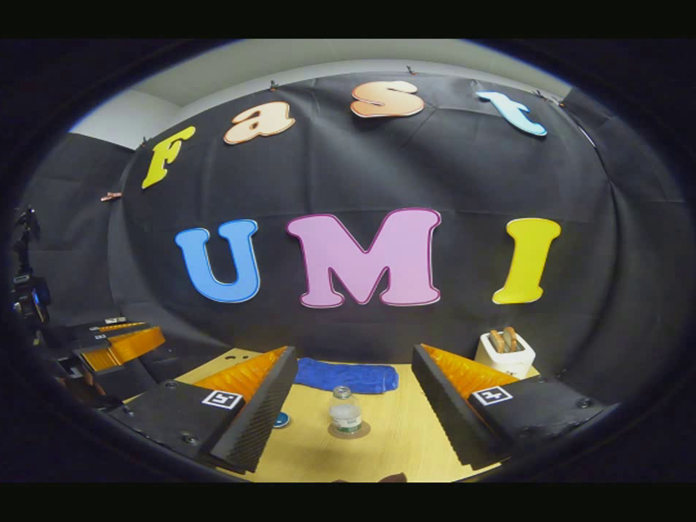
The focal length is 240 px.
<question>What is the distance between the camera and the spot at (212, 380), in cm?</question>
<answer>That's 8.9 cm.</answer>
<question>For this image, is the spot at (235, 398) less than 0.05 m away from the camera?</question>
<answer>no</answer>
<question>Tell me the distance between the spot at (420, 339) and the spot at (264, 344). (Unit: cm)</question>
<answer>Straight line: 51.9 cm.</answer>
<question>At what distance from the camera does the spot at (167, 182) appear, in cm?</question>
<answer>Roughly 53.9 cm from the viewpoint.</answer>
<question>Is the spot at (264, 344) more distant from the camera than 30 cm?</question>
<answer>yes</answer>
